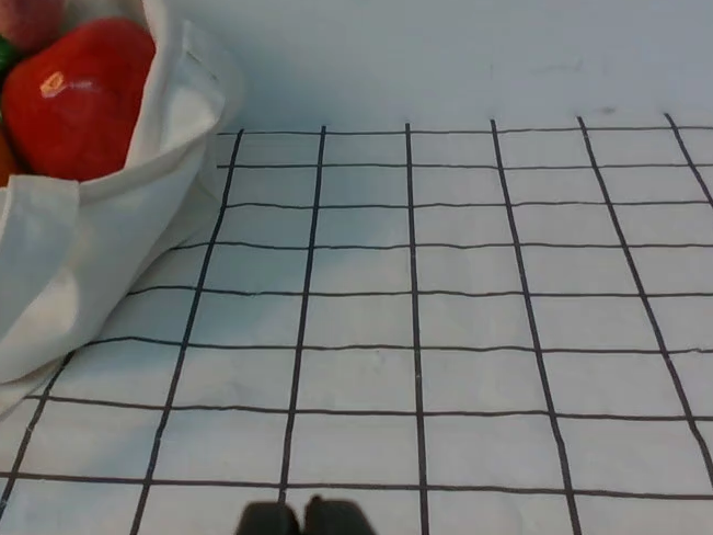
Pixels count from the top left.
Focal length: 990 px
1. If you measured straight from the spot at pixel (656, 516) to the spot at pixel (392, 246) with a ruler, what would you get?
A) 0.102 m B) 0.354 m C) 0.189 m
C
2. distance the spot at pixel (38, 396) and the spot at pixel (662, 351)
A) 0.434 m B) 0.249 m
B
3. Identify the one closer to the camera: the spot at pixel (261, 280) or the spot at pixel (656, 516).
A) the spot at pixel (261, 280) B) the spot at pixel (656, 516)
B
4. how much further back is the spot at pixel (392, 246) compared to the spot at pixel (662, 351)
A) 0.069 m B) 0.151 m
A
5. What's the distance between the spot at pixel (261, 280) and the spot at pixel (346, 481)?
A) 0.478 m B) 0.254 m C) 0.901 m D) 0.135 m
D
